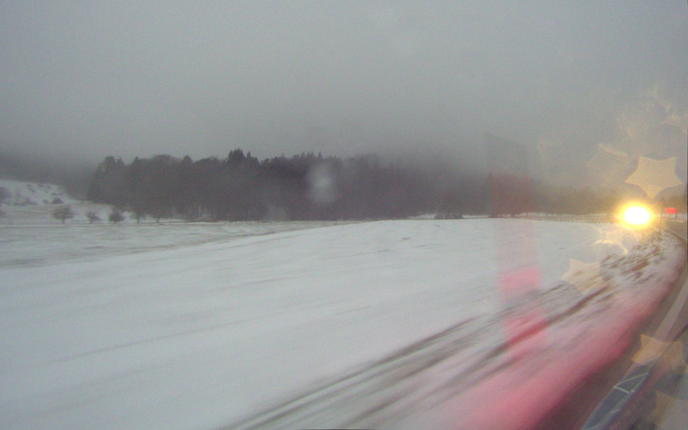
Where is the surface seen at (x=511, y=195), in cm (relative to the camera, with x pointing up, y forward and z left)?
(16, 386, -187)

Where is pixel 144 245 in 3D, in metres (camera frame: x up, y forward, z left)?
(-2.01, 21.12, 11.60)

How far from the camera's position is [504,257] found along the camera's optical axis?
50.8ft

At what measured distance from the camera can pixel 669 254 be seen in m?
12.9

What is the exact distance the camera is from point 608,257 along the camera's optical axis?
1408cm

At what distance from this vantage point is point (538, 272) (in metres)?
11.5

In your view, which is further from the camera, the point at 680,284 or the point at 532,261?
the point at 532,261

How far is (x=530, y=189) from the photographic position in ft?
12.4

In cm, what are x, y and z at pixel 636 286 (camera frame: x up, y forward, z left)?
(-153, 746, -623)

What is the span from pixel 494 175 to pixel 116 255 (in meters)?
17.4

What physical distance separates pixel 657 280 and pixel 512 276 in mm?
3494

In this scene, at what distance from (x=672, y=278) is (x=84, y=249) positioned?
2357 centimetres

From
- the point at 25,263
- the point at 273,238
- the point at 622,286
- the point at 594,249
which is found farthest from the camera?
the point at 273,238

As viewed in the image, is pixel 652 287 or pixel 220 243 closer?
pixel 652 287

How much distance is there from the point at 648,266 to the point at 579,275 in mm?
1790

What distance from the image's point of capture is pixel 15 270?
12369 mm

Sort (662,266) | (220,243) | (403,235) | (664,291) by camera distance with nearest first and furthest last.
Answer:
(664,291) < (662,266) < (220,243) < (403,235)

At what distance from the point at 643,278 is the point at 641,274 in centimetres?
93

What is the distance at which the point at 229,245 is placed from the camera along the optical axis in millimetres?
20974

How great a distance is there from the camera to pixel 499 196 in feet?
12.8

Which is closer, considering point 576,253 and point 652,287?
point 652,287

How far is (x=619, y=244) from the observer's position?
18828 mm

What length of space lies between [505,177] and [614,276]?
798 cm
